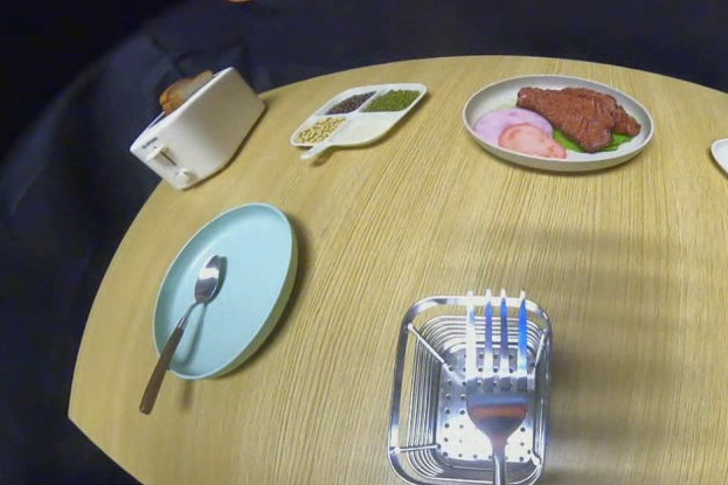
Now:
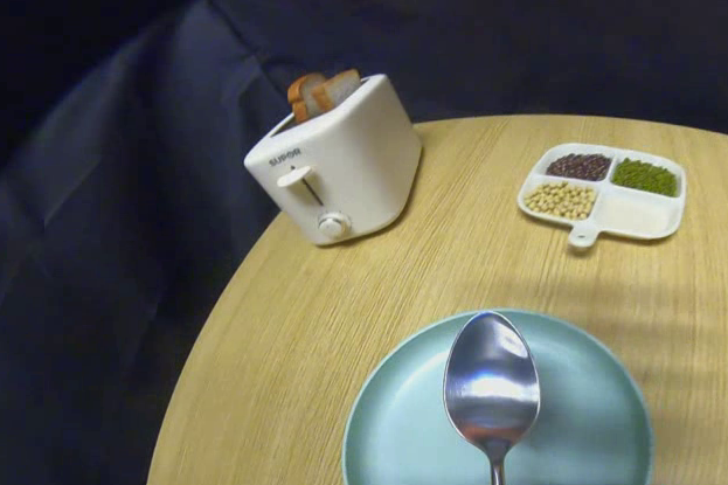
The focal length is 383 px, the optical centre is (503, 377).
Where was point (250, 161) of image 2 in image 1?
[133, 148]
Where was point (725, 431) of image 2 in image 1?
[365, 268]
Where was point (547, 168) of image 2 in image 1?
[327, 110]
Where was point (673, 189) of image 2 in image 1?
[407, 105]
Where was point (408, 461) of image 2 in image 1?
[189, 312]
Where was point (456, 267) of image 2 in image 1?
[246, 189]
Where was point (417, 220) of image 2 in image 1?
[241, 161]
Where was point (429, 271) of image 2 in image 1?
[232, 195]
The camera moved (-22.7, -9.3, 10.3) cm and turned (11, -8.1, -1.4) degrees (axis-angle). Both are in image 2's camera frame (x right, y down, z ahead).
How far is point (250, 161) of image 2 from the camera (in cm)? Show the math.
In image 1: (133, 148)
Lens distortion: too large to triangulate
Estimated depth ≈ 24.8 cm
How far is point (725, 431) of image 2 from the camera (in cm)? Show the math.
In image 1: (365, 268)
Lens distortion: too large to triangulate
Estimated depth ≈ 23.3 cm
